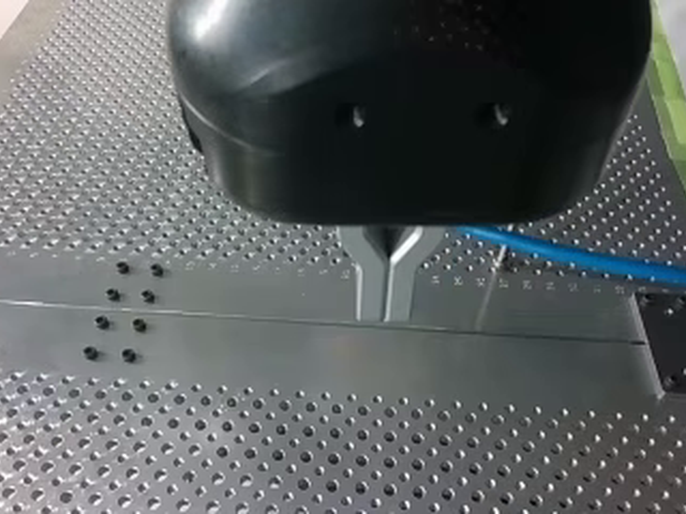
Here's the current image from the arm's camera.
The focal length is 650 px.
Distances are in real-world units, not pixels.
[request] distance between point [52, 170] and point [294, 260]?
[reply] 27.5 centimeters
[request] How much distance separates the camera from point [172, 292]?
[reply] 55.9 centimeters
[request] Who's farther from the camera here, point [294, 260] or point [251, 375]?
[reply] Point [294, 260]
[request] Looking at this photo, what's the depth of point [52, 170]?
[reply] 66.0 centimeters
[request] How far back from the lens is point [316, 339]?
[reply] 53.0 centimeters
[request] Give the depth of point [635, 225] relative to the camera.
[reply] 62.7 centimeters
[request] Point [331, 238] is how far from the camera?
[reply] 60.7 centimeters
